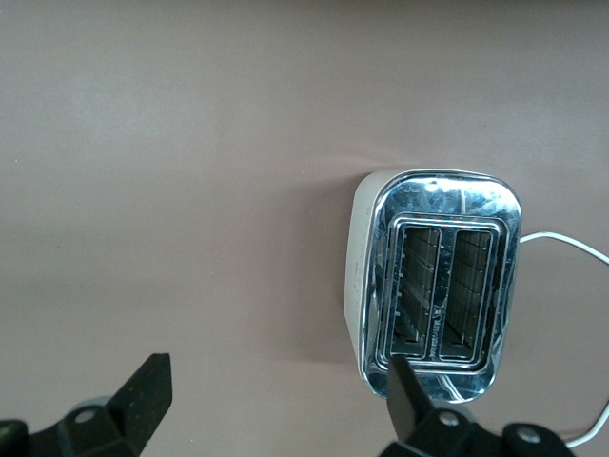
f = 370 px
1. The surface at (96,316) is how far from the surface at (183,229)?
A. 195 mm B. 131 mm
A
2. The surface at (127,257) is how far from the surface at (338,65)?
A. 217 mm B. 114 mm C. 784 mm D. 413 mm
D
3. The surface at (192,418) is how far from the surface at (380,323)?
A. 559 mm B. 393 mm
B
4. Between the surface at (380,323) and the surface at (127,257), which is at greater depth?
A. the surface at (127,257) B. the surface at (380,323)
A
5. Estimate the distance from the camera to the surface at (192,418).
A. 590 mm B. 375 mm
A
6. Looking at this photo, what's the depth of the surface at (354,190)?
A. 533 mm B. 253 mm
A
